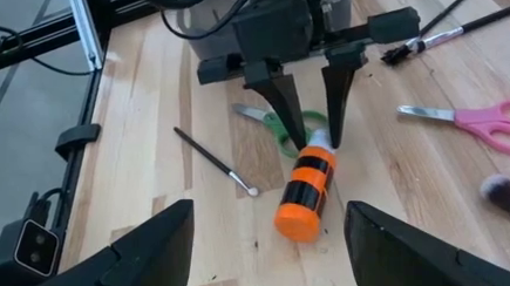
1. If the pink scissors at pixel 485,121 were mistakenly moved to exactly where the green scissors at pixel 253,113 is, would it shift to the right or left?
Left
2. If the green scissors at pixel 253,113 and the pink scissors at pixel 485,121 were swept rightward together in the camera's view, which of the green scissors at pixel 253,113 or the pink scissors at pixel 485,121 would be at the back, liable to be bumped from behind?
The green scissors
